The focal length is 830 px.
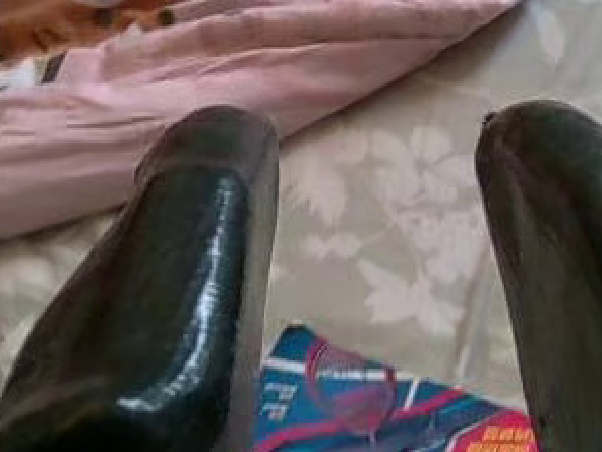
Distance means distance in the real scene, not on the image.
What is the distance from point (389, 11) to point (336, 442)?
0.952 ft

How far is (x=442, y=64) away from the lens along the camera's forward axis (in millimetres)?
574

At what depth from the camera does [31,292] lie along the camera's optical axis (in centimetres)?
46.3

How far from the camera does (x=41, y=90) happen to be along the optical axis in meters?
0.513

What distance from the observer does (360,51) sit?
0.542 m

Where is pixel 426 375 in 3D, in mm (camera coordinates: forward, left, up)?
(425, -63, -76)

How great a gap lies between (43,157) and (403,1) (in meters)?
0.256

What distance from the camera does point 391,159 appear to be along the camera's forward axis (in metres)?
0.519

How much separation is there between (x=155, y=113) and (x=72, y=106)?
51mm

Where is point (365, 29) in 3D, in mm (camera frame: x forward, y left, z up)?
(542, -42, 133)

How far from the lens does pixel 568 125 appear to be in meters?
0.083

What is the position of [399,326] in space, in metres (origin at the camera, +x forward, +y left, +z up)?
(0.444, -0.052, -0.054)

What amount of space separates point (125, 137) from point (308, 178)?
0.113 m

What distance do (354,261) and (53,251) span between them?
17.2 cm

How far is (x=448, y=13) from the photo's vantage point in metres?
0.555

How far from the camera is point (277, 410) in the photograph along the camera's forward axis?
0.405 meters

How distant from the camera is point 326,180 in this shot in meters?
0.510
